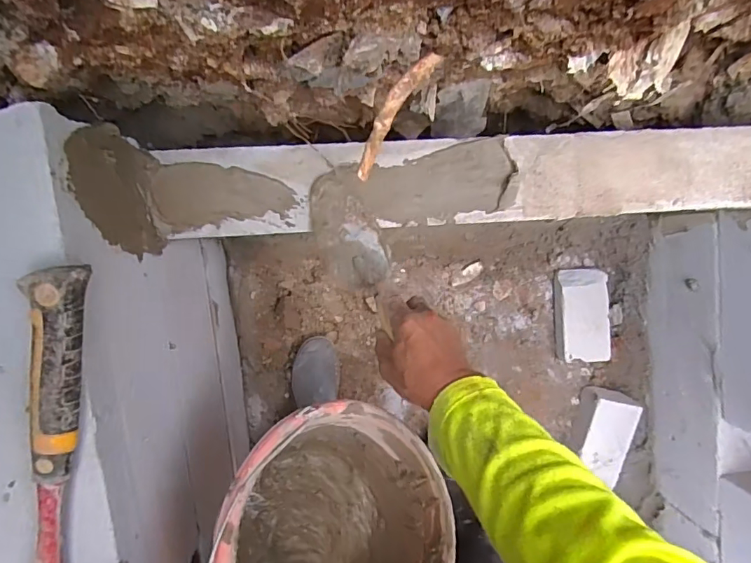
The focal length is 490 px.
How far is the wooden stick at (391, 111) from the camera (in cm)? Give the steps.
Edge pixels: (436, 53), (357, 176)
Real size ≈ 13.1 cm
Size in pixels = √((436 - 357)² + (176 - 53)²) = 146 px
Depth = focal length × real size / size in pixels = 490 × 13.1 / 146 = 44.0 cm
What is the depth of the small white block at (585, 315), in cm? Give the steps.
Edge pixels: (581, 268), (584, 362)
Real size ≈ 20.2 cm
Size in pixels = √((584 - 581)² + (362 - 268)²) = 94 px
Depth = focal length × real size / size in pixels = 490 × 20.2 / 94 = 105.3 cm
